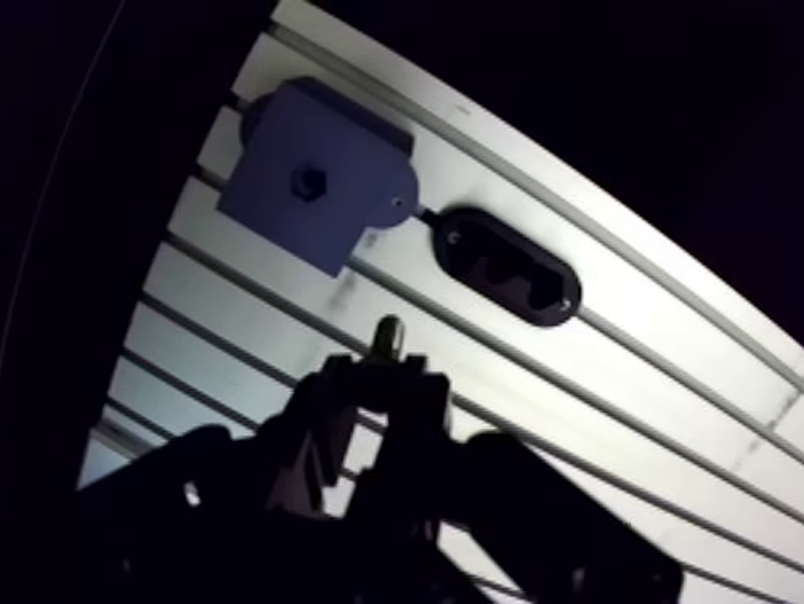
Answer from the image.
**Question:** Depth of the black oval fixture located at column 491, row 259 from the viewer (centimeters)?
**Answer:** 35.1 cm.

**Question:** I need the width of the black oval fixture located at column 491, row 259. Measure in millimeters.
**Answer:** 45 mm.

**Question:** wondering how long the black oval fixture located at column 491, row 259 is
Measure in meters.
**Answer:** 0.106 m.

